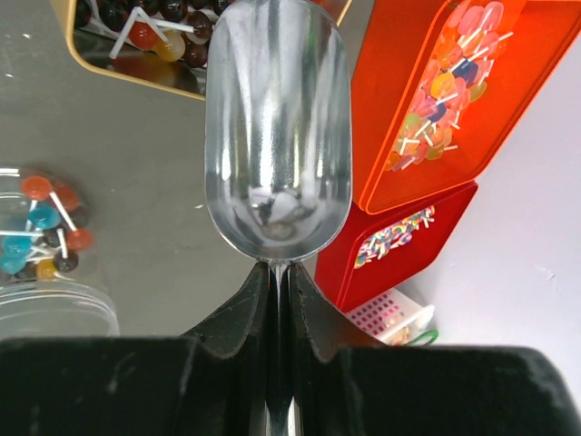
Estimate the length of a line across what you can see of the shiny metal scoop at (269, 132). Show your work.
Actual size ≈ 5.2 cm
Edges: (206, 132), (350, 132)
Size in the image = 350 − 206 = 144 px
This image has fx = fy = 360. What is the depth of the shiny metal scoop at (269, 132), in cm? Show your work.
Depth = focal length × actual size ÷ size in the image = 360 × 5.2 ÷ 144 = 13.0 cm
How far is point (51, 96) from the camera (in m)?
0.18
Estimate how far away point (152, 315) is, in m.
0.36
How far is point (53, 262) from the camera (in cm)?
22.7
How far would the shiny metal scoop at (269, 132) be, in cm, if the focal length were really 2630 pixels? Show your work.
Depth = focal length × actual size ÷ size in the image = 2630 × 5.2 ÷ 144 = 95.0 cm
